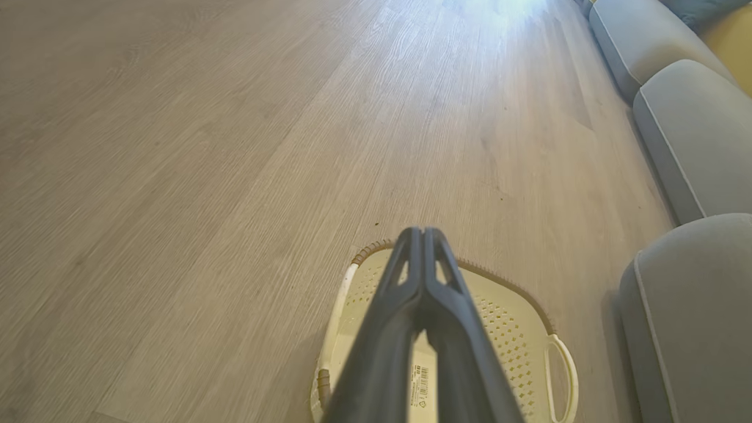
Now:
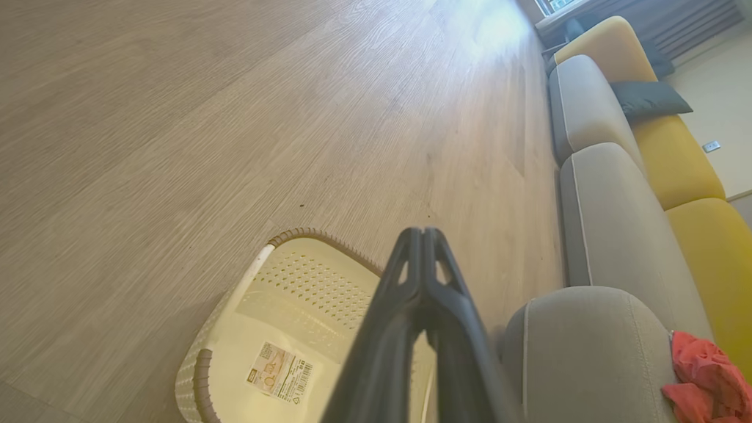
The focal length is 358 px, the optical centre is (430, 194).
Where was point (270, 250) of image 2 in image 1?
[354, 268]
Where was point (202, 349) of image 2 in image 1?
[320, 370]
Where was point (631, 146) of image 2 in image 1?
[706, 56]
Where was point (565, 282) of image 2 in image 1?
[674, 224]
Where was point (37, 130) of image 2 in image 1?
[147, 225]
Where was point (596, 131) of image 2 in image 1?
[659, 54]
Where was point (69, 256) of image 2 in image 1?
[199, 320]
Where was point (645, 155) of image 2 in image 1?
[726, 60]
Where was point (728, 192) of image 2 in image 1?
out of view
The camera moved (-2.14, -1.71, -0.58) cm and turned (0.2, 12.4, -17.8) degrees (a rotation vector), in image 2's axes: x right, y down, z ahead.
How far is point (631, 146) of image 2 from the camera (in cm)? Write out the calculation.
In image 1: (706, 56)
Lens distortion: too large to triangulate
Depth by eye ≈ 202.0 cm
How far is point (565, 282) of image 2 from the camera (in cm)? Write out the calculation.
In image 1: (674, 224)
Lens distortion: small
Without the rotation = (674, 224) rotated by (-0.2, -12.4, 17.8) degrees = (557, 276)
Shift in x = 557 - 565 = -8 px, too small to triangulate
Depth by eye ≈ 140.9 cm
